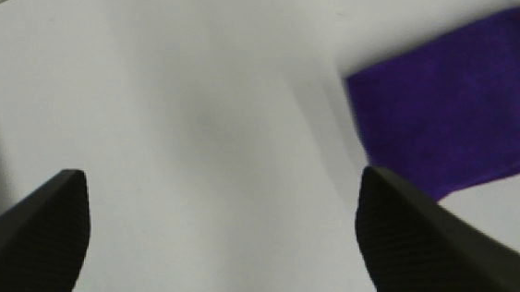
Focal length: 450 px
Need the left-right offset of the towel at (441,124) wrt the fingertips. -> 17.5 centimeters to the right
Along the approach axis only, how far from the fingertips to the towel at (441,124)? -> 22.1 centimeters
